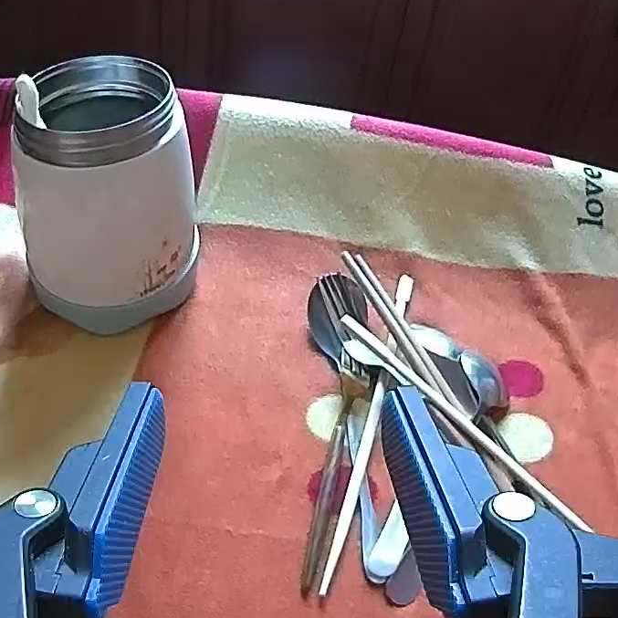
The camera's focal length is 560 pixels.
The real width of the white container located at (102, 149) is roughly 9.3 centimeters.
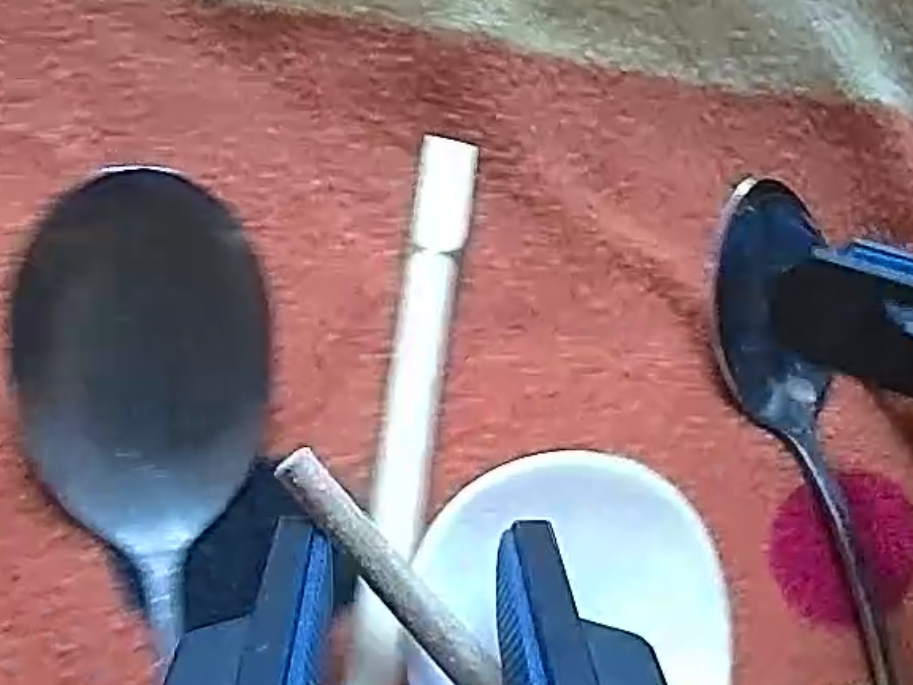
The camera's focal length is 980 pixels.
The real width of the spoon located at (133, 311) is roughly 3.5 centimeters.
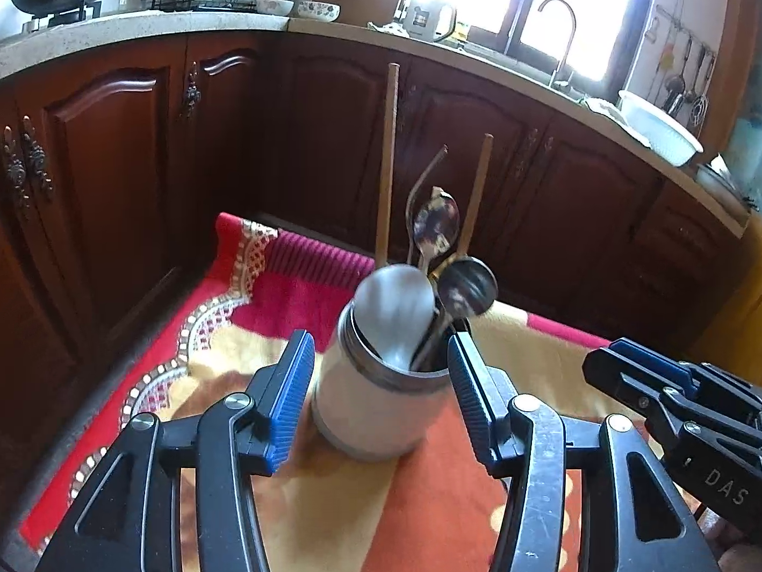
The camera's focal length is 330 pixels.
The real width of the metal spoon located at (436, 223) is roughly 3.0 centimeters.
